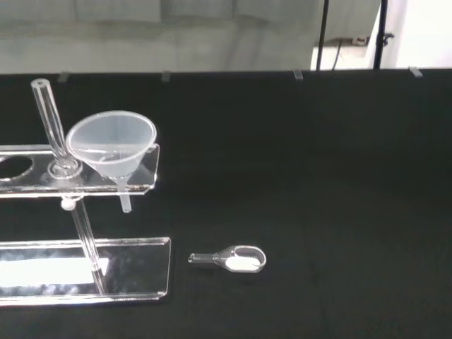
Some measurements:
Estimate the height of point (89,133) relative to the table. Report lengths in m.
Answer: 0.21 meters
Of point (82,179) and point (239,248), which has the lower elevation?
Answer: point (239,248)
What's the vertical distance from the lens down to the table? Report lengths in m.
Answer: 0.49 meters
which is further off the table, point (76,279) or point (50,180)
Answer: point (50,180)
